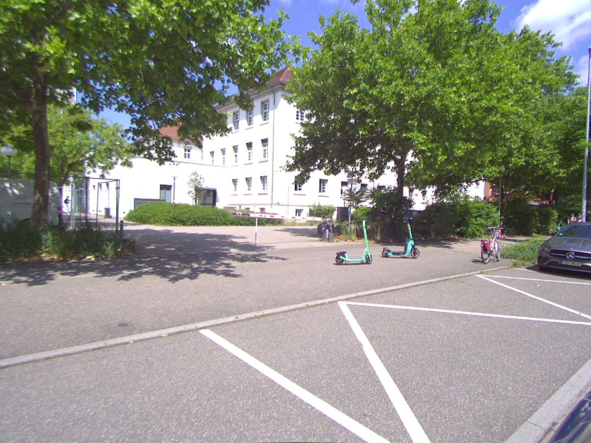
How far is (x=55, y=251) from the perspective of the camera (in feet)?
27.5

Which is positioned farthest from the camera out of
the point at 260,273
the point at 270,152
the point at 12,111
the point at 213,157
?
the point at 213,157

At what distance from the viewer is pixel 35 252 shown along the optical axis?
320 inches

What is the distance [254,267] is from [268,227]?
15.3 m

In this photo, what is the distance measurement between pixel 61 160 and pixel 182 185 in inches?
582

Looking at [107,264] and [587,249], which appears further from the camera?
[587,249]

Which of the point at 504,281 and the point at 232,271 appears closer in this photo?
the point at 232,271

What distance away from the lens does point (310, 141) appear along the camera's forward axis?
60.8ft

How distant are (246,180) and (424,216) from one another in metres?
20.5

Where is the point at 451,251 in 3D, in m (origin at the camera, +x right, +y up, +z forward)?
(5.65, -1.06, 13.25)

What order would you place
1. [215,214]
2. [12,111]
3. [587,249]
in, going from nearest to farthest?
[587,249]
[12,111]
[215,214]

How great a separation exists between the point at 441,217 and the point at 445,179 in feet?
32.9

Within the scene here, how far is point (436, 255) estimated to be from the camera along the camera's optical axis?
11.9 metres

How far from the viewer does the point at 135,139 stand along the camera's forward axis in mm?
12311

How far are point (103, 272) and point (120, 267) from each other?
1.75ft

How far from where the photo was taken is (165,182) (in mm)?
33405

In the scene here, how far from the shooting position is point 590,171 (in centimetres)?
1642

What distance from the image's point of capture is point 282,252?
11056mm

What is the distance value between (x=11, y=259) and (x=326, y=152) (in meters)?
13.4

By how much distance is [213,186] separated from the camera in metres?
36.5

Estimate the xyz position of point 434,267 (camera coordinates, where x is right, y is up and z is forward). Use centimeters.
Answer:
(358, -115, 942)

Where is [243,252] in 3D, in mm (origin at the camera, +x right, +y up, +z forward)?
(-1513, -866, 10645)

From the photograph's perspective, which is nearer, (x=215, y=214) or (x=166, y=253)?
(x=166, y=253)
